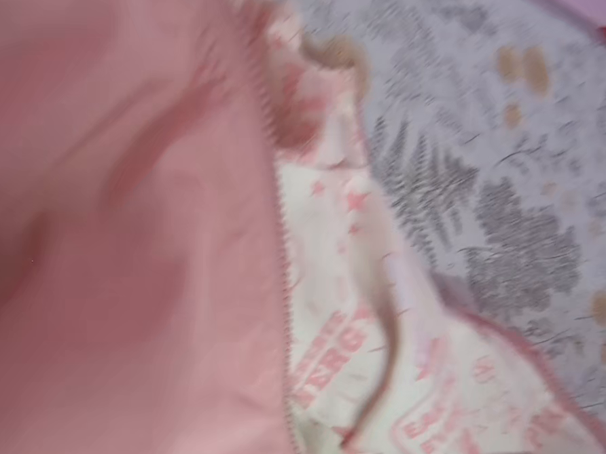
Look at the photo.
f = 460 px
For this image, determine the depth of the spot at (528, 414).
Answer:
0.295 meters
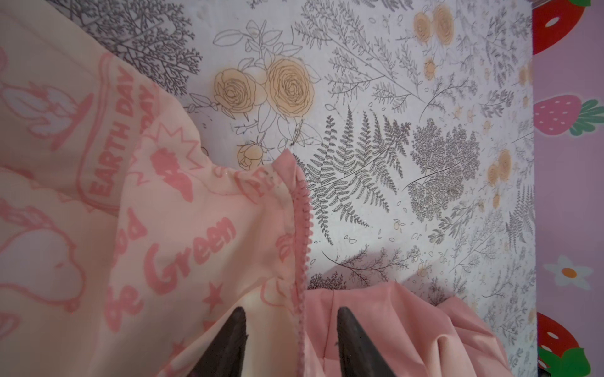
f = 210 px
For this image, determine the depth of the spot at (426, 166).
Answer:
0.231 meters
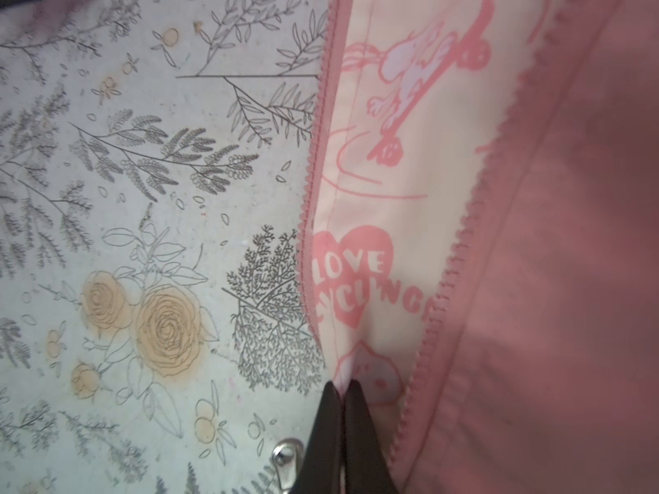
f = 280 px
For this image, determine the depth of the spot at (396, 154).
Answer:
0.097 meters
